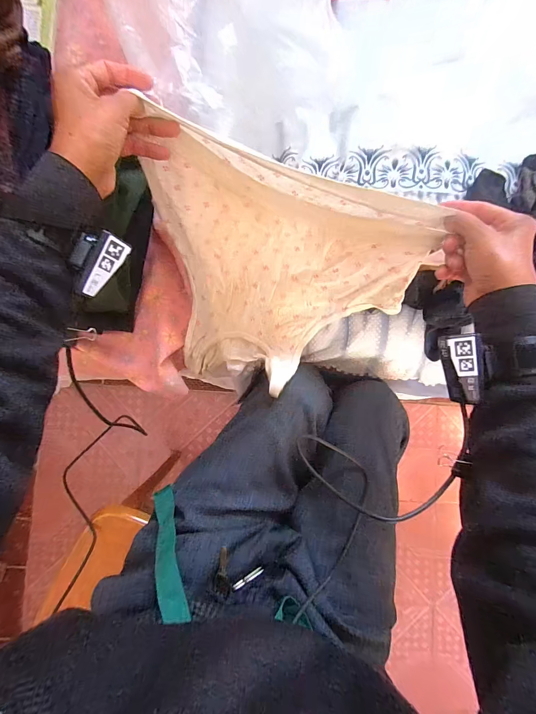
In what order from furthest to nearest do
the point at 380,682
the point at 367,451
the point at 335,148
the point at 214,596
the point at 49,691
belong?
1. the point at 335,148
2. the point at 367,451
3. the point at 214,596
4. the point at 380,682
5. the point at 49,691

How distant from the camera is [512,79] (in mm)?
530

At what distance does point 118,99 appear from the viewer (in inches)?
11.94

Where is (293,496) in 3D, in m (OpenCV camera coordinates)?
(0.037, 0.204, 0.476)

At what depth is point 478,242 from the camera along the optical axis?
0.328m

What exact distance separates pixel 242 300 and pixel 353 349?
193 mm

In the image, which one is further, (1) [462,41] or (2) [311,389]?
(1) [462,41]

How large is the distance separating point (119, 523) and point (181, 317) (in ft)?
1.183

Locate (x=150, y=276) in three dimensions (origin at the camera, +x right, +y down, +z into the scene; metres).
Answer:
(-0.184, -0.125, 0.507)

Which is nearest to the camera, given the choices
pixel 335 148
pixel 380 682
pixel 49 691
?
pixel 49 691

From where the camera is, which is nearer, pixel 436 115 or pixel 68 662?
pixel 68 662

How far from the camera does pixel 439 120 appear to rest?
512mm

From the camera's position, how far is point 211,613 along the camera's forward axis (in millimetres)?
367

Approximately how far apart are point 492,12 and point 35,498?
1.468 metres

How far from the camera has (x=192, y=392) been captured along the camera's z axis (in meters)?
0.989

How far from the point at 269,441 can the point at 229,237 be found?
0.297m

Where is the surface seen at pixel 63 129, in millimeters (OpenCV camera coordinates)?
(-171, -190, 272)

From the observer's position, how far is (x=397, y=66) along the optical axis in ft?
1.707

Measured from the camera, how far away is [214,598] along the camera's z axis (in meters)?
0.385

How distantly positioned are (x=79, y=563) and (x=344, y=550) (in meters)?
0.428

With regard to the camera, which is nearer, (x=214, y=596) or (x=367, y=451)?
(x=214, y=596)

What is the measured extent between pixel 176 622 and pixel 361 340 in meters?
0.429

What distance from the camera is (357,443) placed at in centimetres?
48.2
